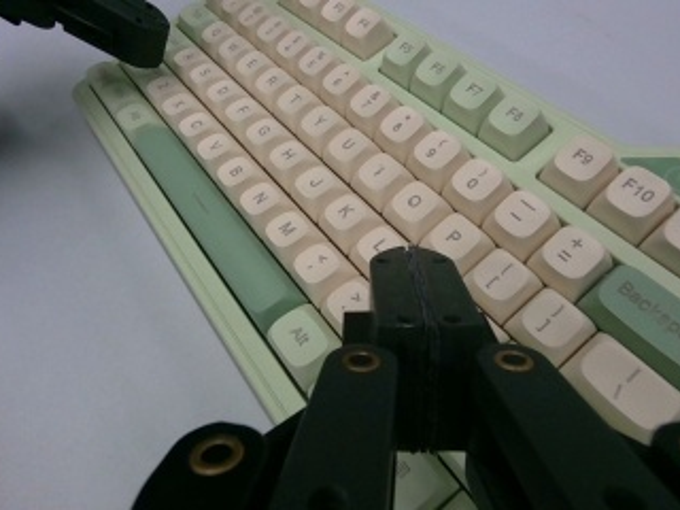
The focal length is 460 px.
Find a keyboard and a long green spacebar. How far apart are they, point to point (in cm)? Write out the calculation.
Keyboard: at (319, 143), depth ≈ 17.9 cm
Long green spacebar: at (260, 281), depth ≈ 15.2 cm
Difference across the image ≈ 5.5 cm
Depth difference = 17.9 - 15.2 = 2.7 cm
Total distance = sqrt(difference across the image^2 + depth difference^2) = sqrt(5.5^2 + 2.7^2) = 6.1 cm
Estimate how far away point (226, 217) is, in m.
0.169
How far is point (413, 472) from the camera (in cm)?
11.4
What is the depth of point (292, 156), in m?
0.177
